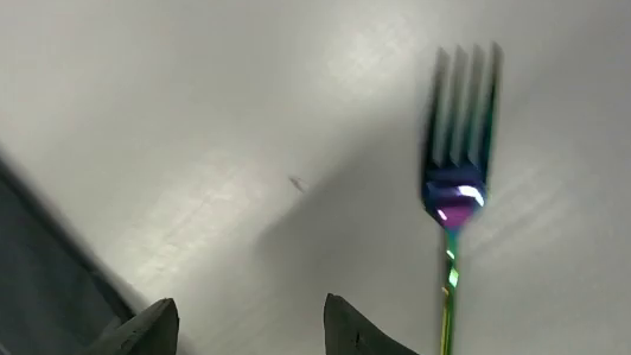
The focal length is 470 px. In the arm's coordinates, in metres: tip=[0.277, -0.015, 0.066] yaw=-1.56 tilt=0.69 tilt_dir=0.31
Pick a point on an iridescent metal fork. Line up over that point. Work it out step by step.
Iridescent metal fork: pixel (452, 233)
Where the gripper would land: (279, 272)
Gap right in the picture ~ 0.065 m
Gap up in the picture ~ 0.018 m
Picture right, in the arm's axes = (cos(yaw), sin(yaw)) = (cos(-1.56), sin(-1.56)) = (0.011, -1.000)
Picture up, in the arm's axes = (-sin(yaw), cos(yaw)) = (1.000, 0.011)
Move = gap right * picture right + gap up * picture up = 0.065 * (0.011, -1.000) + 0.018 * (1.000, 0.011) = (0.019, -0.065) m
Target = tip + move = (0.277, -0.015) + (0.019, -0.065) = (0.296, -0.080) m
Length of the move = sqrt(0.019**2 + (-0.065)**2) = 0.068 m
Lined up before moving (within 0.02 m)? 0.068 >= 0.02, so no
